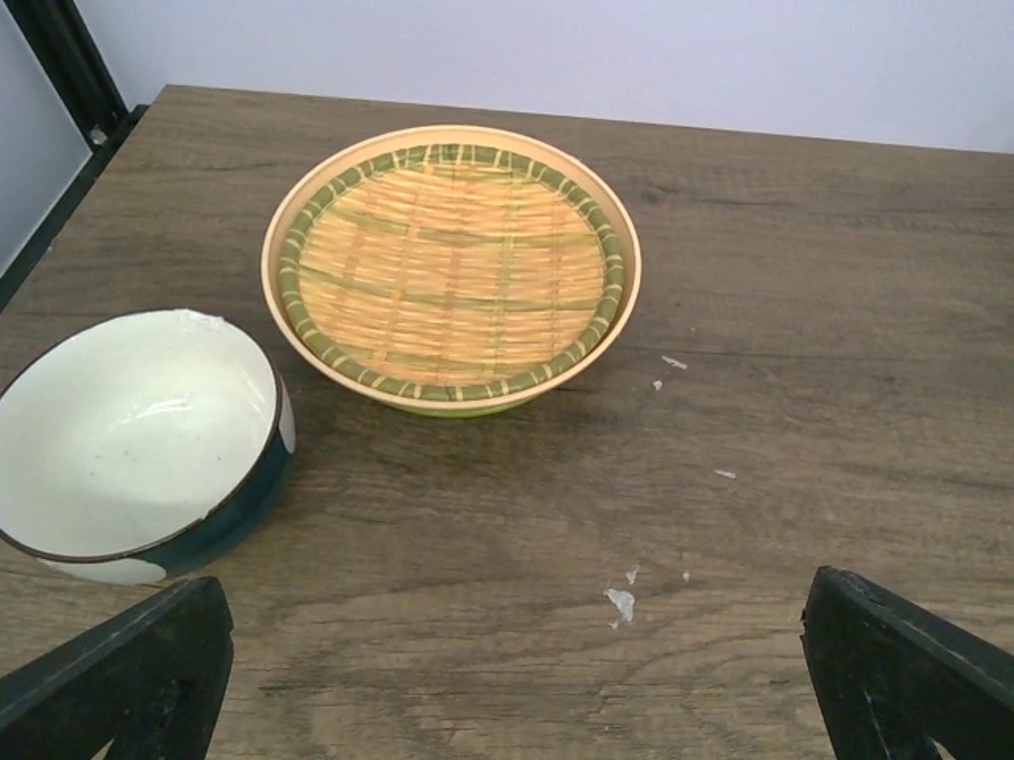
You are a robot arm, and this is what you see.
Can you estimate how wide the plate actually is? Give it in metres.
Maybe 0.194 m.
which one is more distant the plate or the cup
The plate is further.
